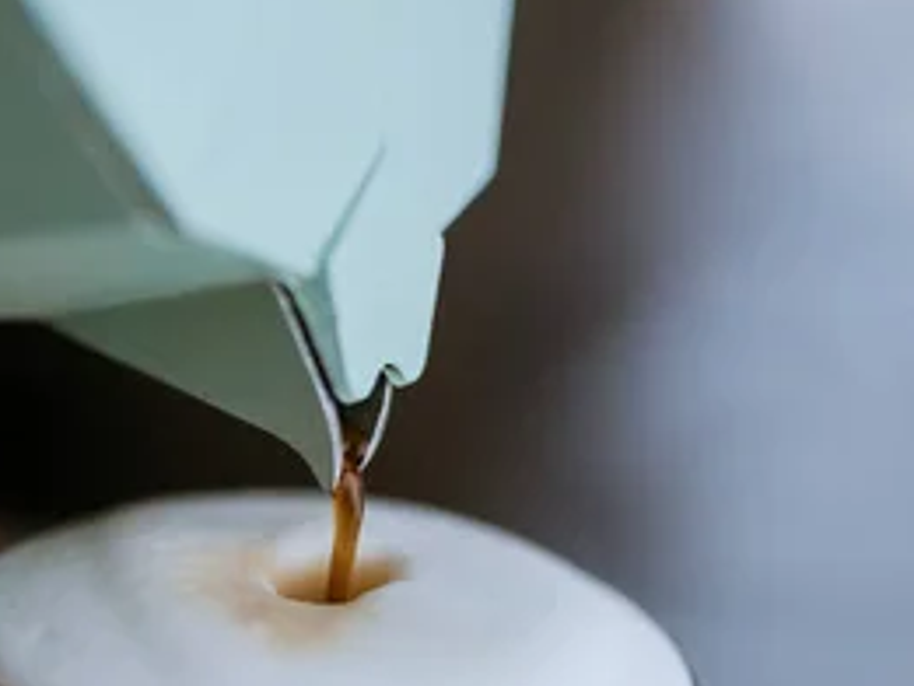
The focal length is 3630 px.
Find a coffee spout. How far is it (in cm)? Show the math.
Pixel: (246, 365)
Opposite edges: (57, 320), (383, 428)
Apparent size = sqrt((383 - 57)^2 + (428 - 320)^2) = 343 px
True size: about 3.7 cm
Distance = focal length * true size / apparent size = 3630 * 3.7 / 343 = 39.2 cm
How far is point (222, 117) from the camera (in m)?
0.356
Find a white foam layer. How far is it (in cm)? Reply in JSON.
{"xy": [327, 670], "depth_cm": 38.4}
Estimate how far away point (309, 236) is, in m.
0.367
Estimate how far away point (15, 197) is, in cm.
36.0
